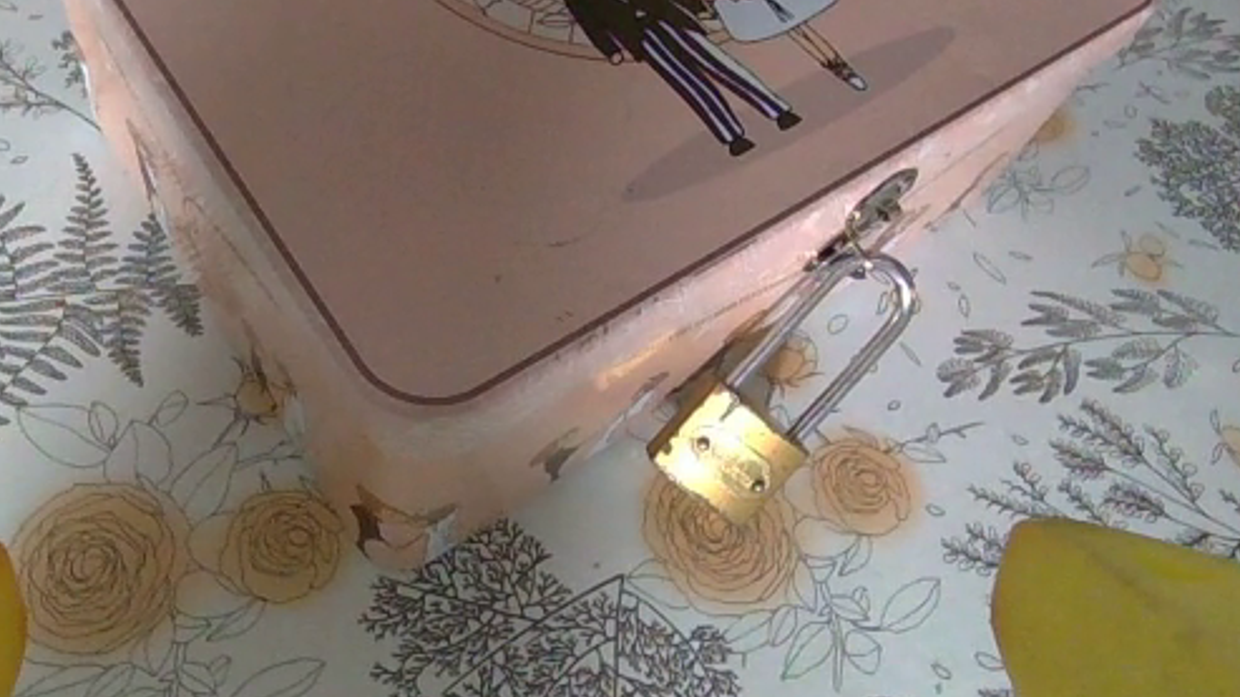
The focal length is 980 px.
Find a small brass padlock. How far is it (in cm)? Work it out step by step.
Pixel: (720, 449)
Endpoints: (686, 489), (890, 256)
Span in the image = √((890 - 686)² + (489 - 256)²) = 310 px
Physical span ≈ 7.3 cm
Depth = focal length · physical span / span in the image = 980 · 7.3 / 310 = 23.1 cm
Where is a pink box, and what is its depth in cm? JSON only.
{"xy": [504, 51], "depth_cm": 21.0}
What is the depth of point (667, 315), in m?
0.184
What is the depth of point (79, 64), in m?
0.305
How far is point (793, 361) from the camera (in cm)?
27.5
